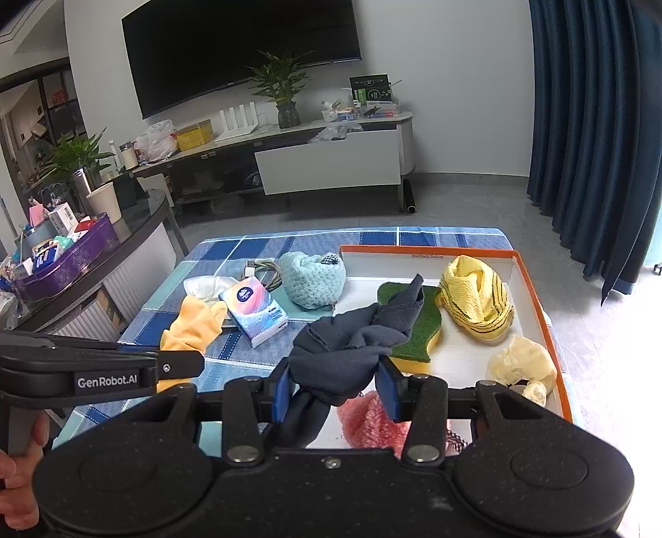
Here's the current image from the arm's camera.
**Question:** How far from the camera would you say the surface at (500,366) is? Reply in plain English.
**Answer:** It's about 22.6 cm away.

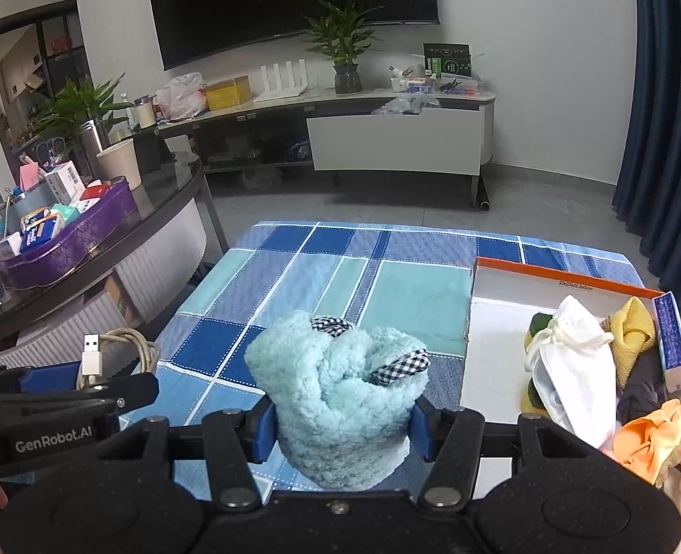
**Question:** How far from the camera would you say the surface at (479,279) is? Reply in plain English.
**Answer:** It's about 34.0 cm away.

